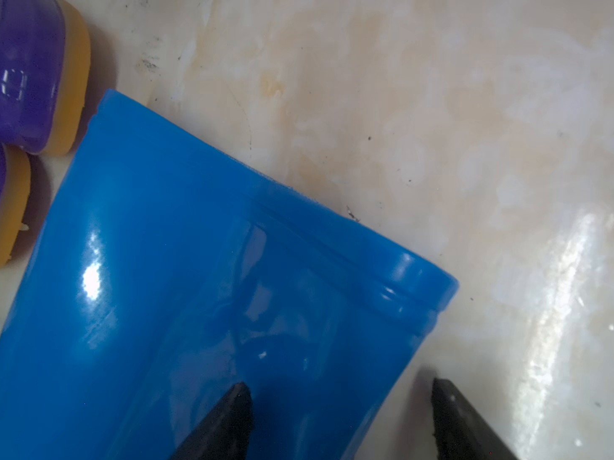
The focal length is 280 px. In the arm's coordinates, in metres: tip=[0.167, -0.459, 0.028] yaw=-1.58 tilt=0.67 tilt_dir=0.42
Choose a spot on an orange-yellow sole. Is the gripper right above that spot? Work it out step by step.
Orange-yellow sole: at (72, 88)
Going straight down, the gripper lands at: (337, 401)
Error right in the image ≈ -0.133 m
Error up in the image ≈ 0.128 m
Image right, in the arm's axes = (cos(yaw), sin(yaw)) = (cos(-1.58), sin(-1.58)) = (-0.009, -1.000)
Image up, in the arm's axes = (-sin(yaw), cos(yaw)) = (1.000, -0.009)
Move = error right * image right + error up * image up = -0.133 * (-0.009, -1.000) + 0.128 * (1.000, -0.009) = (0.129, 0.132) m
Target = tip + move = (0.167, -0.459) + (0.129, 0.132) = (0.296, -0.327) m
Distance to move = sqrt(0.129^2 + 0.132^2) = 0.185 m
Lined up (within 0.02 m)? 0.185 >= 0.02, so no
